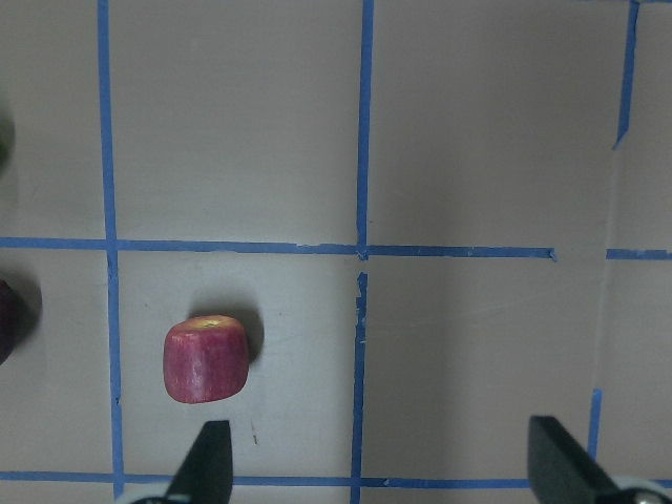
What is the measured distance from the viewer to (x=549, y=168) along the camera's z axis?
0.458m

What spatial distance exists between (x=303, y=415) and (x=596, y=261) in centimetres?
32.4

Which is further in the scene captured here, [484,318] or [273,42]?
[484,318]

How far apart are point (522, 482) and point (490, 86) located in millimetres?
396

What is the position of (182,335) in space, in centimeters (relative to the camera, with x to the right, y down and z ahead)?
(-13.3, 6.9, 41.4)

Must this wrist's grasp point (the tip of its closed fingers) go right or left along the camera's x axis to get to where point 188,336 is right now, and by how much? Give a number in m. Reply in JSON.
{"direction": "left", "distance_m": 0.140}

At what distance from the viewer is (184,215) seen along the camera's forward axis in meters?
0.461

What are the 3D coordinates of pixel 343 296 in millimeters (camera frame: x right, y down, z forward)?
(5, 42, 473)

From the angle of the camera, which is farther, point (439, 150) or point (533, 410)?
point (533, 410)

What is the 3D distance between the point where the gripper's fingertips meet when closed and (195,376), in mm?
286

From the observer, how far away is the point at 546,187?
46.1 cm

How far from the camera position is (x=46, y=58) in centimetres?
44.0

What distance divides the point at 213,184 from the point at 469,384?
318 millimetres

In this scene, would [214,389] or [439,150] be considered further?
[439,150]

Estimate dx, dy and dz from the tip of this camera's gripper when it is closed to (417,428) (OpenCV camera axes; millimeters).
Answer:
(67, 119, 331)

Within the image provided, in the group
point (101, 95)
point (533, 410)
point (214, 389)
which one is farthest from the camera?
point (533, 410)

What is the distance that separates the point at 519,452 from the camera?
1.626ft

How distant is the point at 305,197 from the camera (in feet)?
1.509

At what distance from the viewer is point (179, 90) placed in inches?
17.53

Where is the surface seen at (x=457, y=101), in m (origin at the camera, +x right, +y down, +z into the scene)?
(0.109, -0.141, 0.450)

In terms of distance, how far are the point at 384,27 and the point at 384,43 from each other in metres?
0.014

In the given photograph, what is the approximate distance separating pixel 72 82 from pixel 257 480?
423 millimetres

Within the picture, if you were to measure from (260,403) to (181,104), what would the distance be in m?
0.297

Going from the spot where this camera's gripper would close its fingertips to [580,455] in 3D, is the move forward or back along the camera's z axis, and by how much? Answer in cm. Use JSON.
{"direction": "back", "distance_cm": 4.0}

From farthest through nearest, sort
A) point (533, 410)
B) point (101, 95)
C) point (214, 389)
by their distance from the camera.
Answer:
point (533, 410), point (101, 95), point (214, 389)

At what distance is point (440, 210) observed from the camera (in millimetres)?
463

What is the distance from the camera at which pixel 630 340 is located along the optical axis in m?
0.481
